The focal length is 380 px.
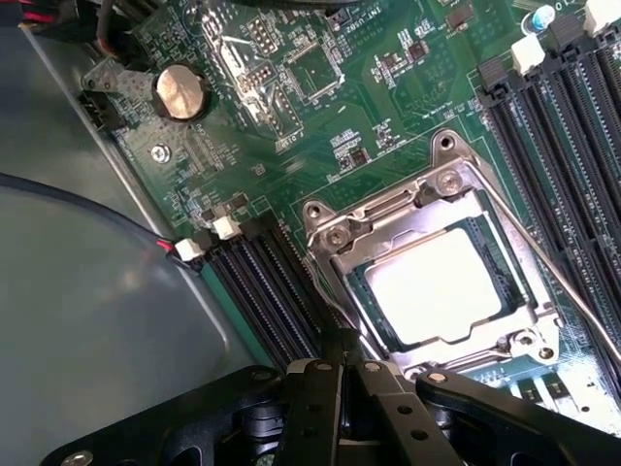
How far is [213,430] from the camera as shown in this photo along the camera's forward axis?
0.292 ft

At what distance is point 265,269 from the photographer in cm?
16.7

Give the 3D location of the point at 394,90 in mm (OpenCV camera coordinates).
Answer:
(30, -53, 136)

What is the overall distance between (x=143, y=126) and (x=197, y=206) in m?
0.040

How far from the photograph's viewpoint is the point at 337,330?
0.498 feet

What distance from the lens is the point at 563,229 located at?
5.35 inches

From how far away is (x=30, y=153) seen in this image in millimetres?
131

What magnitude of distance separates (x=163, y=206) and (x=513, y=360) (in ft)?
0.543

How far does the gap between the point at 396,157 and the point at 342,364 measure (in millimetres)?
77

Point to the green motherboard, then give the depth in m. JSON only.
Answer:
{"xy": [330, 116], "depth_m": 0.144}

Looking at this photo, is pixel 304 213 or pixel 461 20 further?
pixel 304 213

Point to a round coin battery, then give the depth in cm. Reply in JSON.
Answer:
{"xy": [181, 92], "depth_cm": 14.8}

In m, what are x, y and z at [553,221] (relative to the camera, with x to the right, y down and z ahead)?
(0.087, -0.006, 0.135)

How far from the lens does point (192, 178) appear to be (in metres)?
0.165

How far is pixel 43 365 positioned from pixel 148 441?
0.168 ft

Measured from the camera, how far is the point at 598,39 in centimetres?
10.8

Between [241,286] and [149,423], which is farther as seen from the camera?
[241,286]

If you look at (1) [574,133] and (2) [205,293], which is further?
(2) [205,293]

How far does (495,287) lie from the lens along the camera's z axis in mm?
144

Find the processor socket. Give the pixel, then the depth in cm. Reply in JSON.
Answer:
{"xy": [441, 273], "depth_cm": 14.5}
